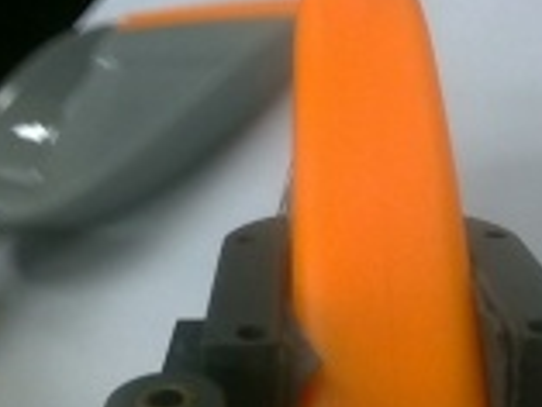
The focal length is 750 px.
The estimated depth of pixel x=60, y=150 from the camera is 36.8 cm.
The estimated depth of pixel x=533, y=308 from the camera is 7.7 cm.
The estimated depth of pixel x=12, y=184 from the camera is 34.0 cm.
